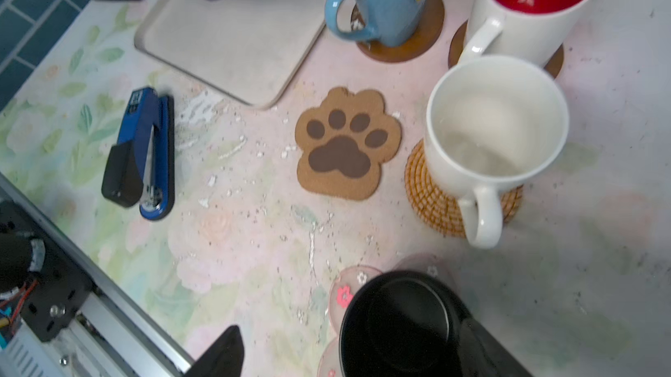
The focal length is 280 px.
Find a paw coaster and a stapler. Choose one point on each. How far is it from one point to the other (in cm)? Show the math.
Paw coaster: at (346, 132), depth ≈ 30.7 cm
Stapler: at (143, 151), depth ≈ 31.1 cm
Difference in the image plane ≈ 22.9 cm
Depth difference = 31.1 − 30.7 = 0.4 cm
Total distance = √(difference in the image plane² + depth difference²) = √(22.9² + 0.4²) = 22.9 cm
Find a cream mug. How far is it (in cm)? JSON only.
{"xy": [497, 119], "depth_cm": 23.0}
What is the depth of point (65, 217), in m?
0.353
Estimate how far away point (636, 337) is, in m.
0.217
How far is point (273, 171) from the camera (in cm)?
31.5
